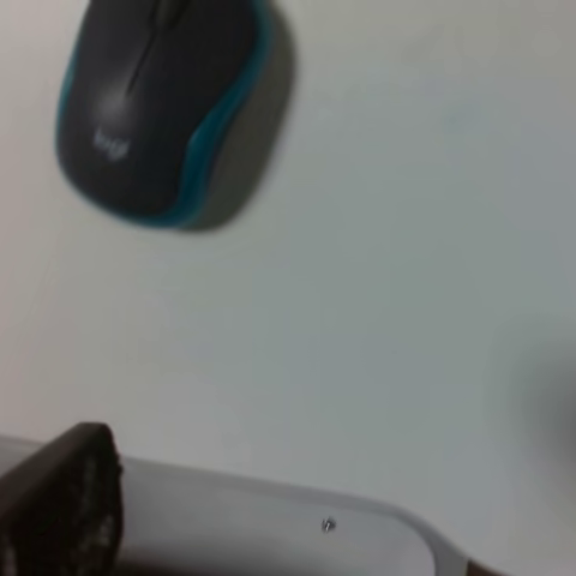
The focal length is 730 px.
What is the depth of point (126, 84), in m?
0.230
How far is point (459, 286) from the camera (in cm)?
27.3
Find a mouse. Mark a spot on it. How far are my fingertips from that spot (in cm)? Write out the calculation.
Where the fingertips would meet: at (385, 470), depth ~ 12.0 cm
Mouse: at (163, 72), depth ~ 23.3 cm
Forward = object depth - fingertip depth = 23.3 - 12.0 = 11.3 cm
Right of the fingertips ~ -6.8 cm
Down from the fingertips ~ -9.8 cm
Total distance = sqrt(forward**2 + right**2 + down**2) = sqrt(11.3**2 + (-6.8)**2 + (-9.8)**2) = 16.4 cm
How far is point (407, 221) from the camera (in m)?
0.269
